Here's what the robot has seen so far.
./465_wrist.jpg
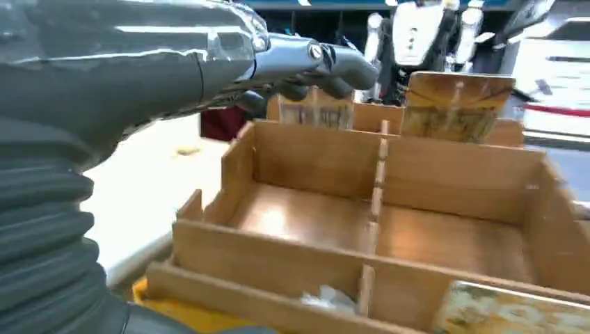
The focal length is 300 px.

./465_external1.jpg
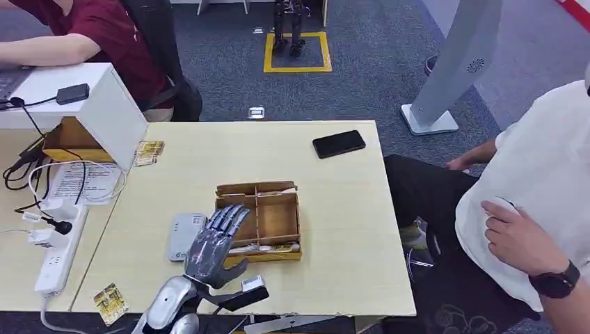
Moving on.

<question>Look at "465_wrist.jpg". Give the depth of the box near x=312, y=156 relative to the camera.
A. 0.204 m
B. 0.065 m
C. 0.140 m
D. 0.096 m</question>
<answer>A. 0.204 m</answer>
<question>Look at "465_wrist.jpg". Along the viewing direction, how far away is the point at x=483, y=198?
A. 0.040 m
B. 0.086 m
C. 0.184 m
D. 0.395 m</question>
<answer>C. 0.184 m</answer>
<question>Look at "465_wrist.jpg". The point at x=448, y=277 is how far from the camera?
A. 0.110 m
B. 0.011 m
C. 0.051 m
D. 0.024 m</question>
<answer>A. 0.110 m</answer>
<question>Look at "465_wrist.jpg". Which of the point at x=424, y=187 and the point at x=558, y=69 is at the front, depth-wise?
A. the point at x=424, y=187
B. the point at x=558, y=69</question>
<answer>A. the point at x=424, y=187</answer>
